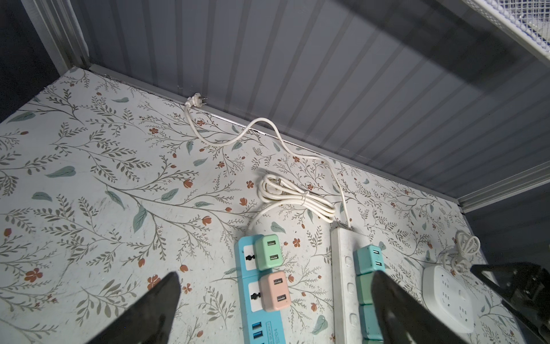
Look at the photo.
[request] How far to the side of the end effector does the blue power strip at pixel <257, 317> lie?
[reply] left 2.4 centimeters
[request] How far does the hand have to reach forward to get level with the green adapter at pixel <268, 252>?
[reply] 13.4 centimeters
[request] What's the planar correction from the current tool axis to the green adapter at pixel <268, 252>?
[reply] left 0.8 centimeters, down 12.7 centimeters
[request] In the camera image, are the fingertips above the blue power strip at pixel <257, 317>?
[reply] yes
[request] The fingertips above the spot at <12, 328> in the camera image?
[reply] yes
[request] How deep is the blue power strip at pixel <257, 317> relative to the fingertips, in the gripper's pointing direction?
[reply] 9.3 centimeters
